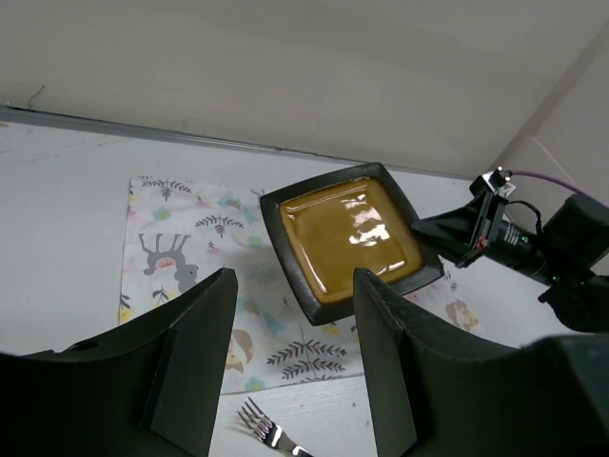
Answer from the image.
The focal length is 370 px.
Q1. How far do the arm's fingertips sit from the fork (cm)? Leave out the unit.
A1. 33.2

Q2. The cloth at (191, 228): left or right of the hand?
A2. left

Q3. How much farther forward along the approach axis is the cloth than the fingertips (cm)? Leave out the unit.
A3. 27.8

